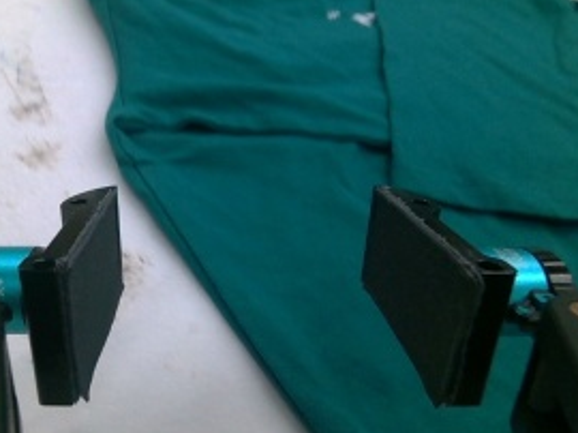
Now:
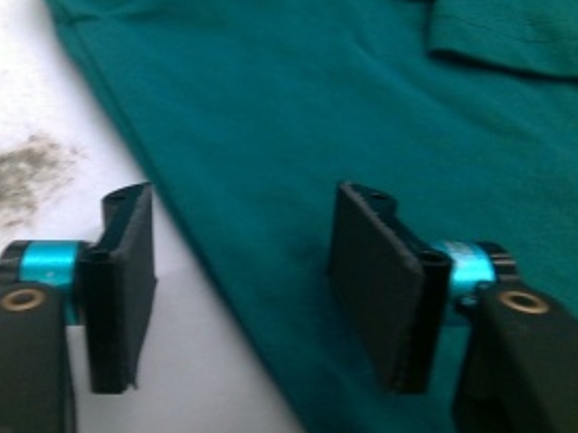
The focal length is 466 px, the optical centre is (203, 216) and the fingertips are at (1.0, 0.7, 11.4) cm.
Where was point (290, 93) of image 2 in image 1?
[296, 219]
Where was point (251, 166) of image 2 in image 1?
[274, 271]
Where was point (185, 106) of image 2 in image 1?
[222, 228]
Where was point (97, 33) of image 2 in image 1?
[154, 173]
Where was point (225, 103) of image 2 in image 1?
[251, 226]
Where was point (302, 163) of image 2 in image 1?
[311, 270]
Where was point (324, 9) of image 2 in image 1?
[315, 159]
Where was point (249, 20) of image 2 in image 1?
[262, 166]
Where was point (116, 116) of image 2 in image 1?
[174, 235]
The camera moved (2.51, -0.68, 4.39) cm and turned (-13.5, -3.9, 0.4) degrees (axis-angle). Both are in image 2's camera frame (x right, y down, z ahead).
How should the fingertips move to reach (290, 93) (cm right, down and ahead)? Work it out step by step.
In image 1: (296, 219)
Lens distortion: small
With the camera's turn undone = (296, 219) rotated by (13.5, 3.9, -0.4) degrees = (332, 106)
Parallax in x = 332 - 290 = 42 px
Pixels from centre = 332 - 203 = 129 px
Depth = (focal length · move right - pixels from centre · move ahead) / parallax = (466 · 2.51 - 129 · 4.39) / 42 = (1169.66 - 566.31) / 42 = 603.35 / 42 = 14.4 cm
Right of the camera = (x - centre x) · depth / focal length = (290 - 203) · 14.4 / 466 = 2.7 cm
Down from the camera = (y - centre y) · depth / focal length = (93 - 216) · 14.4 / 466 = -3.8 cm
Offset = (right, down, depth) - fingertips = (2.7, -3.8, 14.4) - (1.0, 0.7, 11.4) = (1.7, -4.5, 3.0) cm
Between the fingers? no
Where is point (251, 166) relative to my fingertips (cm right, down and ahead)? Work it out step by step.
In image 1: (274, 271)
Lens distortion: small
With the camera's turn undone = (274, 271) rotated by (13.5, 3.9, -0.4) degrees = (307, 160)
Parallax in x = 307 - 251 = 56 px
Pixels from centre = 307 - 203 = 104 px
Depth = (focal length · move right - pixels from centre · move ahead) / parallax = (466 · 2.51 - 104 · 4.39) / 56 = (1169.66 - 456.56) / 56 = 713.1 / 56 = 12.7 cm
Right of the camera = (x - centre x) · depth / focal length = (251 - 203) · 12.7 / 466 = 1.3 cm
Down from the camera = (y - centre y) · depth / focal length = (166 - 216) · 12.7 / 466 = -1.4 cm
Offset = (right, down, depth) - fingertips = (1.3, -1.4, 12.7) - (1.0, 0.7, 11.4) = (0.3, -2.1, 1.3) cm
Between the fingers? no
